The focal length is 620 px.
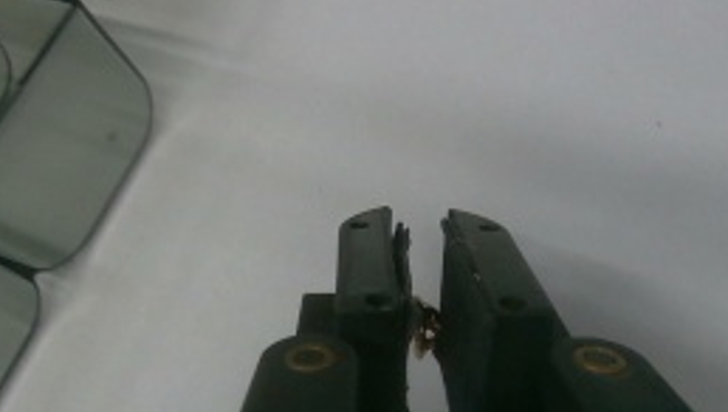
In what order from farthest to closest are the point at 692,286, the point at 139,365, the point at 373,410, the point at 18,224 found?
the point at 18,224 → the point at 139,365 → the point at 692,286 → the point at 373,410

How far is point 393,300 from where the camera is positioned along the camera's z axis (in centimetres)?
7.7

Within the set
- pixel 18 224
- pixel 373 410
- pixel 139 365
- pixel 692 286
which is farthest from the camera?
pixel 18 224

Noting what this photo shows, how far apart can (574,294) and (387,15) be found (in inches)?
3.73

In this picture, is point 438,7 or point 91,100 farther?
point 438,7

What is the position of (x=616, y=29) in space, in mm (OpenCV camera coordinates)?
(65, -45, 159)

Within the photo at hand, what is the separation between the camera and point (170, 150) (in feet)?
0.576

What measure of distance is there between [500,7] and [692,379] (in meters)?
0.106

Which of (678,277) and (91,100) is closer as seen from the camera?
(678,277)

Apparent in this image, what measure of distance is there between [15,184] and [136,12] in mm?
68

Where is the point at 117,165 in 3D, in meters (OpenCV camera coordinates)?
(-0.069, -0.011, 0.172)

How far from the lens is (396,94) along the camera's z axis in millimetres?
166

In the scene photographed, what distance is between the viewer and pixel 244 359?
5.67 inches

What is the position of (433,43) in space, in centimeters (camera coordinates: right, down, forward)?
(1.9, -4.4, 17.0)

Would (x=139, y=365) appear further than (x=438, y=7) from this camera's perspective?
No

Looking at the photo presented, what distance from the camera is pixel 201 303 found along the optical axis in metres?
0.153

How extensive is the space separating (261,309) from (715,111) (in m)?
0.117

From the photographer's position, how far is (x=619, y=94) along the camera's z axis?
0.495 feet

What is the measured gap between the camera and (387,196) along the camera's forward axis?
0.154 metres

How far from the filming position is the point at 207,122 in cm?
17.7

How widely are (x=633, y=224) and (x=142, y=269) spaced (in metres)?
0.122

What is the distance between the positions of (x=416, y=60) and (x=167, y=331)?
9.7cm

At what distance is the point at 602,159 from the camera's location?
14.5cm
